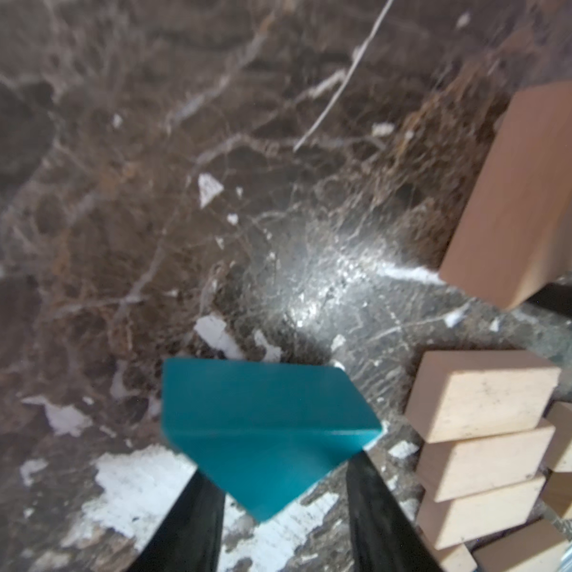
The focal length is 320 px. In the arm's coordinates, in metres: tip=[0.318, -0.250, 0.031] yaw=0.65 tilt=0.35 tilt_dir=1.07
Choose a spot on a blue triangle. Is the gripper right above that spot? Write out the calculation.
Blue triangle: at (265, 425)
Spot straight below the gripper: (287, 467)
Offset right in the picture ≈ -0.009 m
Offset up in the picture ≈ 0.027 m
Picture right, in the arm's axes = (cos(yaw), sin(yaw)) = (cos(0.65), sin(0.65)) = (0.796, 0.605)
Picture up, in the arm's axes = (-sin(yaw), cos(yaw)) = (-0.605, 0.796)
Move = offset right · picture right + offset up · picture up = -0.009 · (0.796, 0.605) + 0.027 · (-0.605, 0.796) = (-0.023, 0.016) m
New position = tip + move = (0.318, -0.250) + (-0.023, 0.016) = (0.295, -0.234) m
Length of the move = √((-0.023)² + 0.016²) = 0.028 m
Lined up (within 0.02 m)? 0.028 ≥ 0.02, so no
